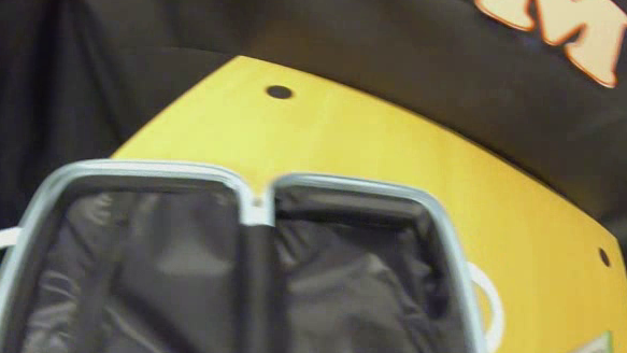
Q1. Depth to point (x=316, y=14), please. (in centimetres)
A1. around 62.1cm

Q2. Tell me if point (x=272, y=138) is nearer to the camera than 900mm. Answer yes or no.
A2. yes

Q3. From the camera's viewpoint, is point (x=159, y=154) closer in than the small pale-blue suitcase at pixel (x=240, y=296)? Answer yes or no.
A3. no

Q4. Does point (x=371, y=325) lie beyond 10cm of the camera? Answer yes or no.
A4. yes

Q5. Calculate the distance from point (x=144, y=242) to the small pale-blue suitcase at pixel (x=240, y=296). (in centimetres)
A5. around 11.5cm

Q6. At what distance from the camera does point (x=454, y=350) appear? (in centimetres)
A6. around 30.3cm

